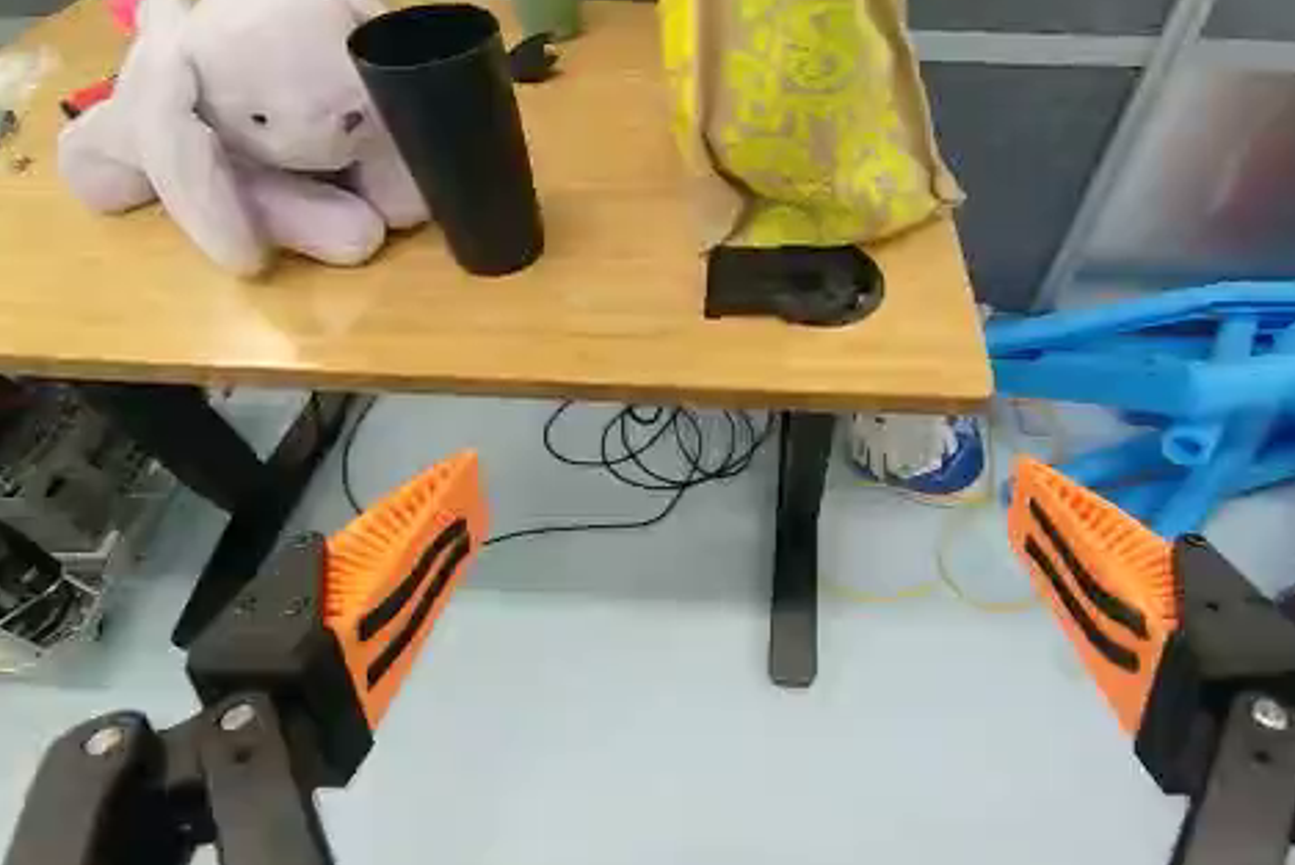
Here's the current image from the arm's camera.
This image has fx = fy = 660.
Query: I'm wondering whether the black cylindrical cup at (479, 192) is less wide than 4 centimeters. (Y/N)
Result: N
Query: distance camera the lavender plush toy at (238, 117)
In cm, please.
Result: Roughly 41.3 centimeters from the viewpoint.
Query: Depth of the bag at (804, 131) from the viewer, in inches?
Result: Somewhere near 16.4 inches.
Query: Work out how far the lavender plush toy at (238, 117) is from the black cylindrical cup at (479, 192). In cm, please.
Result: About 15.6 centimeters apart.
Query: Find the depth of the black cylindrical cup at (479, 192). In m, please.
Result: The black cylindrical cup at (479, 192) sits about 0.422 meters away.
